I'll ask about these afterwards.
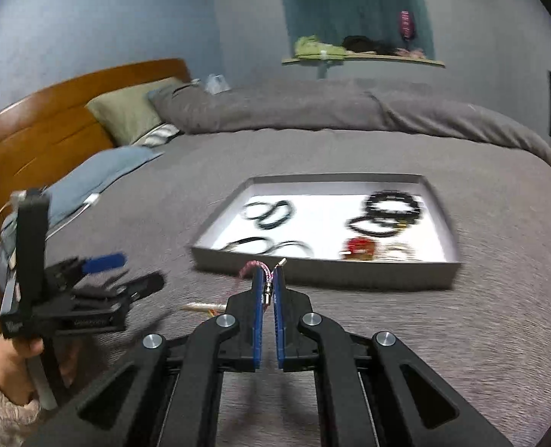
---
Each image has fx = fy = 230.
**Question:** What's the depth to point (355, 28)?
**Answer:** 187.5 centimetres.

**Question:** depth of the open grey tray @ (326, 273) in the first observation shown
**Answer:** 20.9 centimetres.

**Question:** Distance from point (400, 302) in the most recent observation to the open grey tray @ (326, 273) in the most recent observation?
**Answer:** 7.6 centimetres.

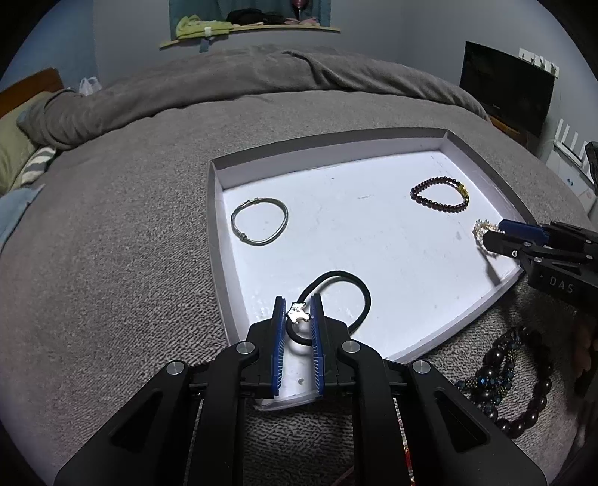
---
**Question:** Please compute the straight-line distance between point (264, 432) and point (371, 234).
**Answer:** 15.7 centimetres.

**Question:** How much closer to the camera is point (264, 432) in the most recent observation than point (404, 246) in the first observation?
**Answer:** 15.0 centimetres.

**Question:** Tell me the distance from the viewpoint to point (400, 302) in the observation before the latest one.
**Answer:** 18.1 centimetres.

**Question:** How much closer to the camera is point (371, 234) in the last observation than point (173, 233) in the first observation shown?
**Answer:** 17.1 centimetres.

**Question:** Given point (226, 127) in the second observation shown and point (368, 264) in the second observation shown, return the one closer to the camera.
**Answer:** Point (368, 264) in the second observation shown.

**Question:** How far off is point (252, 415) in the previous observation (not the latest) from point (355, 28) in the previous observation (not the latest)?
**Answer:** 309.7 centimetres.

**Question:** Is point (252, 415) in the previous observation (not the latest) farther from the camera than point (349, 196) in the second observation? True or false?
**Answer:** False.

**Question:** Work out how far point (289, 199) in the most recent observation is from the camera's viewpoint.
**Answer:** 20.5 centimetres.

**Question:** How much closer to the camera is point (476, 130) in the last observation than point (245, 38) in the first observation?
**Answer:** 145.0 centimetres.

